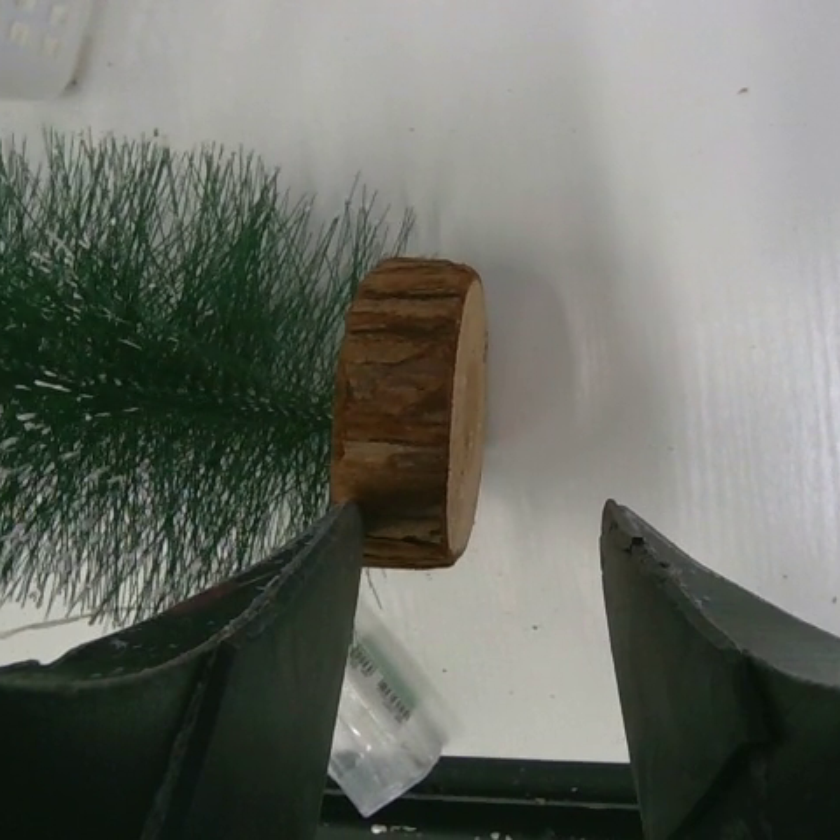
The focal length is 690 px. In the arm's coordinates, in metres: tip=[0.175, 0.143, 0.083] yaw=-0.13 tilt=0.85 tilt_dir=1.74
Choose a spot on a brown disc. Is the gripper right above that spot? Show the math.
Brown disc: at (406, 433)
Going straight down, the gripper lands at: (558, 472)
Error right in the picture: about -0.013 m
Error up in the picture: about 0.018 m
Picture right, in the arm's axes = (cos(yaw), sin(yaw)) = (cos(-0.13), sin(-0.13)) = (0.992, -0.130)
Picture up, in the arm's axes = (-sin(yaw), cos(yaw)) = (0.130, 0.992)
Move = error right * picture right + error up * picture up = -0.013 * (0.992, -0.130) + 0.018 * (0.130, 0.992) = (-0.011, 0.020) m
Target = tip + move = (0.175, 0.143) + (-0.011, 0.020) = (0.164, 0.163) m
Distance to move = sqrt((-0.011)^2 + 0.020^2) = 0.023 m
Lined up (within 0.02 m)? 0.023 >= 0.02, so no
